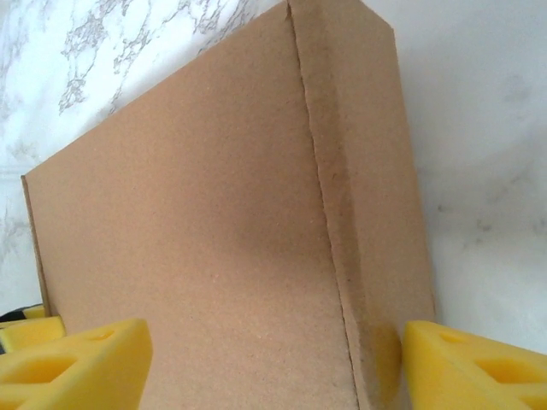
Find the real distance, not the image one, between the spot at 481,97 and the spot at 341,34. Report lengths in centimeters. No need to be exact. Just the number.

6

Find the real distance, not the image one, between the spot at 500,124 and the spot at 196,159. Report lengths in centimeters. No need to be exact. Just the number.

10

Find the real distance, not the image one, between the spot at 170,149 and the spot at 399,108. Report lengths in centimeters. No need to be exact. Just the number.

8

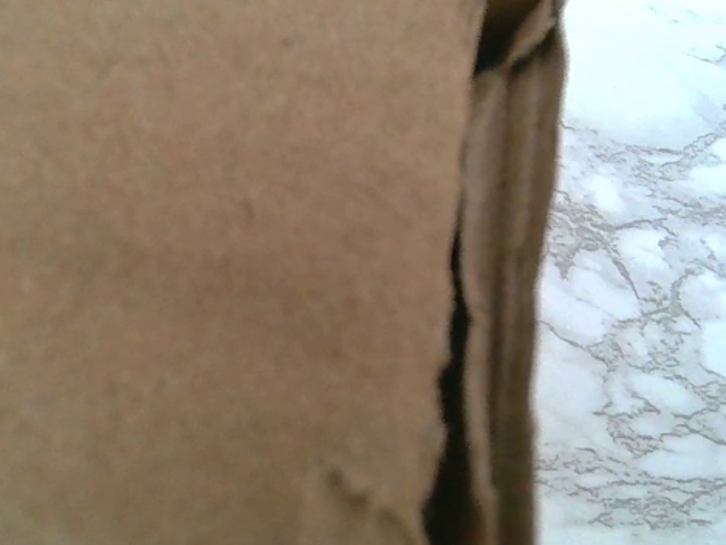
Find the real distance, not the image one, between the spot at 217,268 and the spot at 691,517. Report lengths in centimeters. No need to be exact. Just the number.

20

Find the real distance, not the image one, between the spot at 215,253 and the spot at 646,112. Report lengths in centimeters. No need to be exact. Just the number.

24

Find the real distance, not the image one, between the spot at 590,284 and the spot at 197,245. Report lengths in centimeters. No need to be exact. Just the number.

18

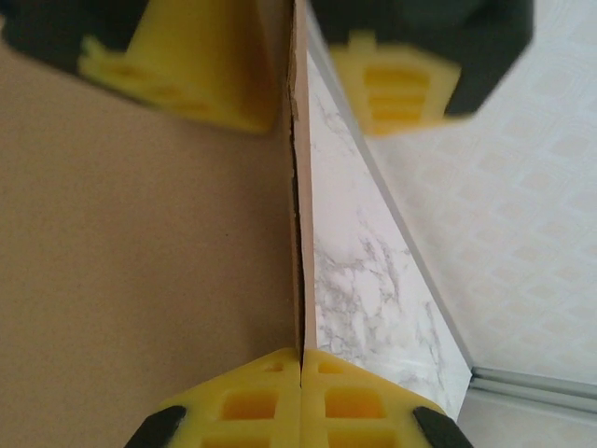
Find the real distance, not the image one, between the spot at 422,415 and the spot at 369,144. Report lengths in centimeters. No need to be exact. Just the number.

44

Find the real distance, not the image one, between the spot at 525,132 and the spot at 483,399. Report lengths in centimeters. No need to be exact. Just the number.

44

Find the real distance, not the image one, between the spot at 551,194 and the spot at 520,299. Report lengths in centimeters. No need to be exact. Just the number.

17

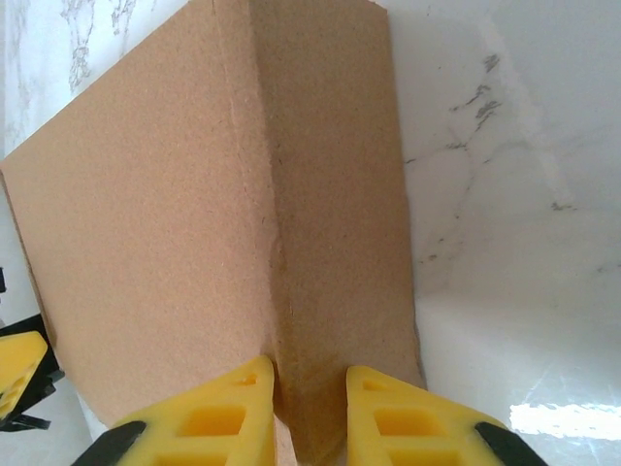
Find the real distance, not the image one, between the spot at 27,65 and the spot at 356,45. Report lengths in centimeters. No need to be exact. Just the number.

45

Find the real distance, not the image one, between the spot at 554,346 and the spot at 181,253. Report lengths in centimeters. No need to be exact. Just the number.

10

Find the real distance, not the image one, between the spot at 31,155 and the spot at 302,97. Report lengths in centimeters. No need to be exact. Just the number.

18

